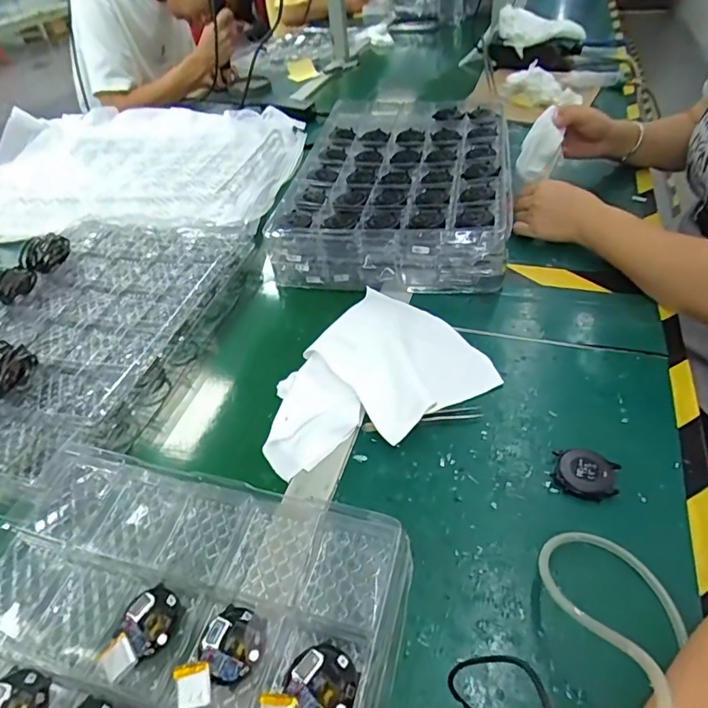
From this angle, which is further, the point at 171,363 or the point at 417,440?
the point at 171,363

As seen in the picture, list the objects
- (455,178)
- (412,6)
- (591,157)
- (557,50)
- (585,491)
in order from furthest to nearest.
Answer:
(412,6) > (557,50) > (591,157) > (455,178) > (585,491)

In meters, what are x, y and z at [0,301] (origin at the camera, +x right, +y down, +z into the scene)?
(-0.448, -0.066, 0.637)

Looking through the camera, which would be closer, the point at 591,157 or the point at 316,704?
the point at 316,704

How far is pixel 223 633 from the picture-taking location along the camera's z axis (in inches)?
12.80

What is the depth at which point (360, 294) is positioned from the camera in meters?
0.66

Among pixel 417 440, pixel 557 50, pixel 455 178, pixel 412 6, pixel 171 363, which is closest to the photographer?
pixel 417 440

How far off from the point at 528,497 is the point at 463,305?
264 millimetres

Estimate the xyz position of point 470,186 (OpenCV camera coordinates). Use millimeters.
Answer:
(160, -230, 689)

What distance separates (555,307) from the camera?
1.961 feet

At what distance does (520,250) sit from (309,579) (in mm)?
509

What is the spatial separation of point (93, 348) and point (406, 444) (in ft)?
1.22

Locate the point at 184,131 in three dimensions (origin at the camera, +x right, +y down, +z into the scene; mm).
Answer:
(-342, -449, 1017)

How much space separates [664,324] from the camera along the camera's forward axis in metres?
0.56

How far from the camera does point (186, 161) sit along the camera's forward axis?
0.92m

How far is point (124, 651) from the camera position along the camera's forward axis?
0.32 meters

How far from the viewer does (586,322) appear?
568 mm

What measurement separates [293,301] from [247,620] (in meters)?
0.45

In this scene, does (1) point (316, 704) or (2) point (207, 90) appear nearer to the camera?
(1) point (316, 704)

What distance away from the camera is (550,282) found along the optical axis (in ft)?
2.10

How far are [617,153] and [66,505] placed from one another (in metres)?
0.89

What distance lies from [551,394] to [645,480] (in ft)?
0.38

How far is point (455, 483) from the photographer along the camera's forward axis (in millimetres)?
436
